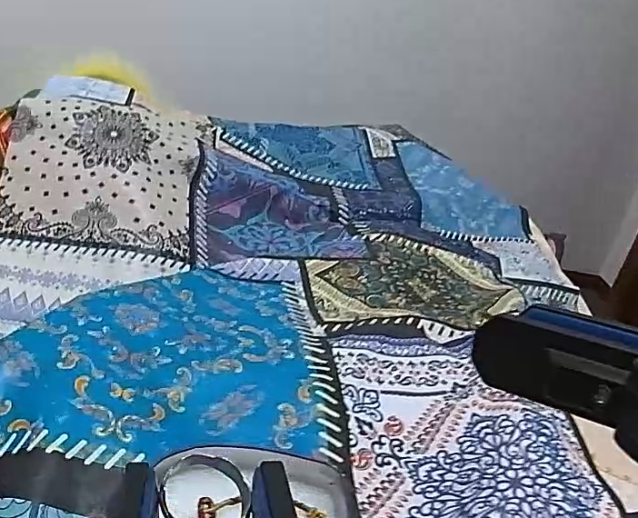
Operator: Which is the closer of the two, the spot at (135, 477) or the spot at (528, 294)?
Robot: the spot at (135, 477)
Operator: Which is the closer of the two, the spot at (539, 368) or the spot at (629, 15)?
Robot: the spot at (539, 368)
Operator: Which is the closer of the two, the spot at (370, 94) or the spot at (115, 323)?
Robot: the spot at (115, 323)
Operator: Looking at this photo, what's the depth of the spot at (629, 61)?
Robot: 177.4 centimeters
